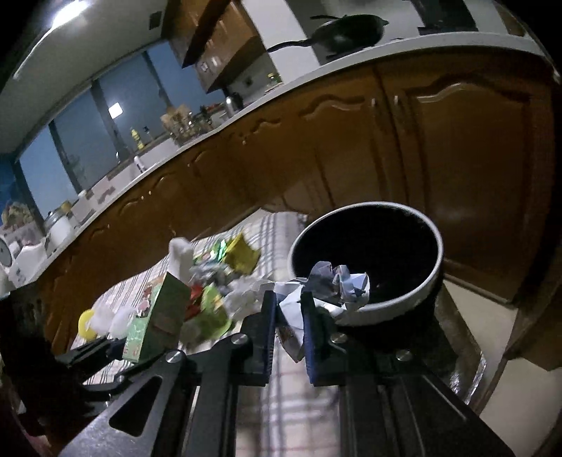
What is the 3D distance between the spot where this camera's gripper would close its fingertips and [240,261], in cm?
19.6

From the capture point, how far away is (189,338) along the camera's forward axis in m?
0.24

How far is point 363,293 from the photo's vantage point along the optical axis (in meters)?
0.12

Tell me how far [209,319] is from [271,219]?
9.17 inches

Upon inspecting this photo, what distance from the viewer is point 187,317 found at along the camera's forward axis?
23.7 centimetres

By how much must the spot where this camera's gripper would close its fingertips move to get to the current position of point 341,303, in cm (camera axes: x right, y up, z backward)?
(3.1, 0.1, 1.4)

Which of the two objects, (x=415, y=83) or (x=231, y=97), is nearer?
(x=415, y=83)

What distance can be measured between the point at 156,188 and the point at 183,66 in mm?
1278

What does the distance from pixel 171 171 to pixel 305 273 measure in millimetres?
1353

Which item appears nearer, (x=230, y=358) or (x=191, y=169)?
(x=230, y=358)

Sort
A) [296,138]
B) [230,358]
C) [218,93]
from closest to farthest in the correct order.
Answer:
[230,358]
[296,138]
[218,93]

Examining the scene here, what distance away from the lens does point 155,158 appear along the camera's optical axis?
57.41 inches

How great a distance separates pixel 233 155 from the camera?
139.3 centimetres

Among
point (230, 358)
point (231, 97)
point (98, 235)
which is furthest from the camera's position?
point (231, 97)

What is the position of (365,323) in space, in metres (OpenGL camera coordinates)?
(0.074, -0.077, -0.179)

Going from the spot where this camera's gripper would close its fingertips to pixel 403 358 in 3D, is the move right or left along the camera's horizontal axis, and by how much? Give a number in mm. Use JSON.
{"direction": "right", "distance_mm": 44}

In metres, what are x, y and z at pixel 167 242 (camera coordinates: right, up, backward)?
(-0.830, -0.018, -1.373)

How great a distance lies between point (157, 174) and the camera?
3.960 ft

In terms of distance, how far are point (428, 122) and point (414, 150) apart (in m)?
0.09

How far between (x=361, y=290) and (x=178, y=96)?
2.20 metres

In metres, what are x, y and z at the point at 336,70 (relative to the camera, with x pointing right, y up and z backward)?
(0.135, 0.440, -0.422)

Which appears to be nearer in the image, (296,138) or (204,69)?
(296,138)

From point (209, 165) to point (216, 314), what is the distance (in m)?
1.36

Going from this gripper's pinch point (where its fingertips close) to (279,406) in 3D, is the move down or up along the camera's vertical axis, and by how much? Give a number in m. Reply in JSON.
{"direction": "down", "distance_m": 0.101}

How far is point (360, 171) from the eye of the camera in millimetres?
642

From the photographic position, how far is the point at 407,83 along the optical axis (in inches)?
13.02

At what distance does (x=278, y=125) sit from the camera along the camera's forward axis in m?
0.81
